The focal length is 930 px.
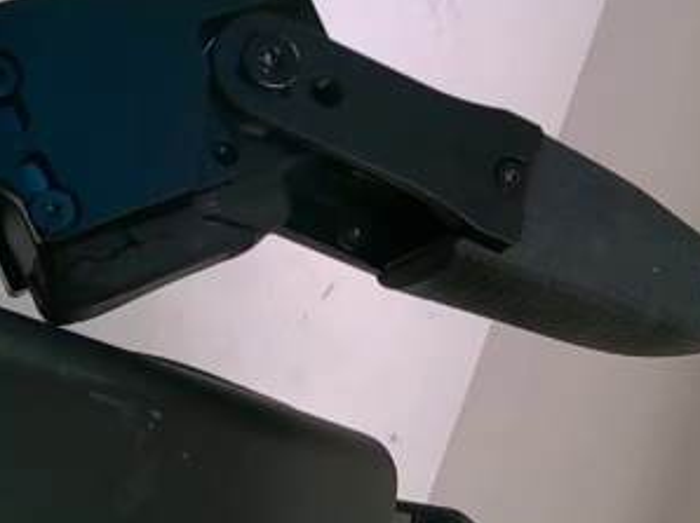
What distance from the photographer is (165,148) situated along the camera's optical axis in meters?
0.081

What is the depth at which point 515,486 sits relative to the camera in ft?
1.948

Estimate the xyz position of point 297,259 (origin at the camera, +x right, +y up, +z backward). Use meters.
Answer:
(-0.023, 0.001, -0.397)

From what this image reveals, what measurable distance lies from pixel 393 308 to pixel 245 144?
0.406 m

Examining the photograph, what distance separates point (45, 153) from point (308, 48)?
2.6 cm

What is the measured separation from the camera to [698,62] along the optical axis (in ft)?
2.080

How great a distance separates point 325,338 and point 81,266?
35.5 centimetres

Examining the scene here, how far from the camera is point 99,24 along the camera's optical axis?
7.9 centimetres

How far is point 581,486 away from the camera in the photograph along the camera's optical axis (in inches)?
23.10

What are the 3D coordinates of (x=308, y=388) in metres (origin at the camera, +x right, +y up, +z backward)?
(-0.019, -0.058, -0.433)

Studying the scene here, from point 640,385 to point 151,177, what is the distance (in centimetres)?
55.5

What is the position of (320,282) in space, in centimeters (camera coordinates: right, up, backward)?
(-1.3, -0.9, -41.9)

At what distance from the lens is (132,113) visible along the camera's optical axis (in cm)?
8.0

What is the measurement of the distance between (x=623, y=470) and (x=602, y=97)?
25.1 centimetres

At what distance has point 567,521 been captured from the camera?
0.584m

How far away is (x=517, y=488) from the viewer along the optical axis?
59.3 centimetres

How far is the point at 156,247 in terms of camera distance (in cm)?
8.4
